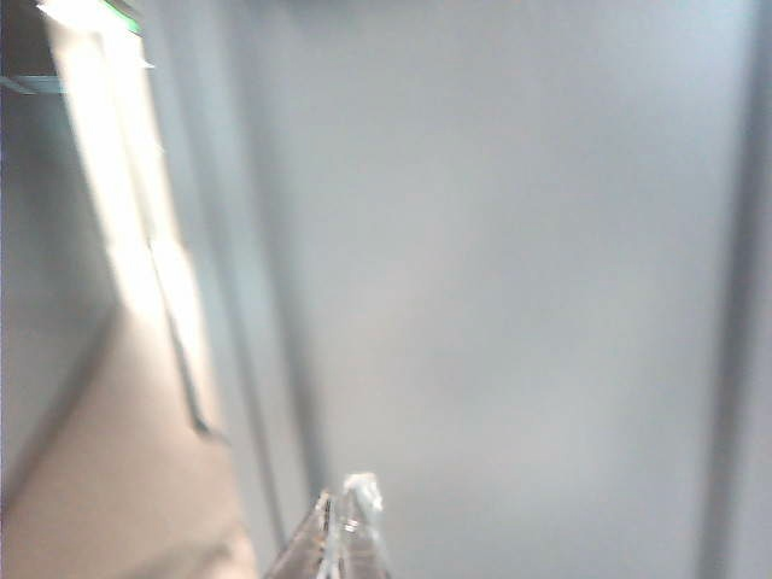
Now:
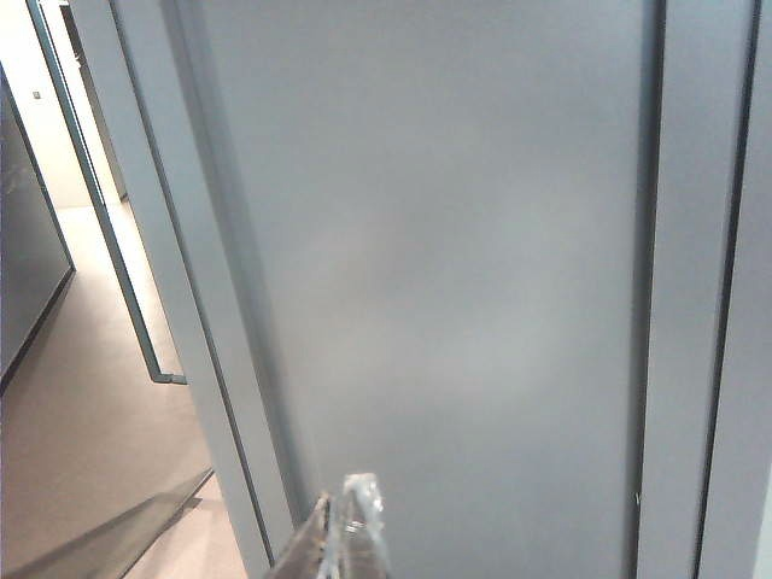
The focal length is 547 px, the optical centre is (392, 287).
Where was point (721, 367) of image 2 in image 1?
out of view
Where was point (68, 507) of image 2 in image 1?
[101, 554]
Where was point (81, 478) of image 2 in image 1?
[115, 524]
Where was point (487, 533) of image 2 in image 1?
out of view
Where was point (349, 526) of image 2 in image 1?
on the gripper
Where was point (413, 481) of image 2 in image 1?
out of view
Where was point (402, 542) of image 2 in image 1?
out of view
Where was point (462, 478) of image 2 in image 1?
out of view
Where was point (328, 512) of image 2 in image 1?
on the gripper
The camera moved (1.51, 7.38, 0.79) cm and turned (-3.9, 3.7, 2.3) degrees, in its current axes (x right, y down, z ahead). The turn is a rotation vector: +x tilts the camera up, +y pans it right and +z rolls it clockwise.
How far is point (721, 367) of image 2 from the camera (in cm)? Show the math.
Match in image 1: out of view, so can't triangulate
Estimated depth ≈ 23.2 cm
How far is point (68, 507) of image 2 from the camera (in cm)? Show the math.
Match in image 1: (101, 554)
Lens distortion: small
Corrected for the turn = (101, 554) rotated by (3.9, -3.7, -2.3) degrees = (75, 530)
Parallax in y = 530 - 507 = 23 px
Pixels from centre = 530 - 287 = 243 px
Depth = (focal length · move down - pixels from centre · move ahead) / parallax = (547 · 7.38 - 243 · 0.79) / 23 = (4036.86 - 191.97) / 23 = 3844.89 / 23 = 167.2 cm
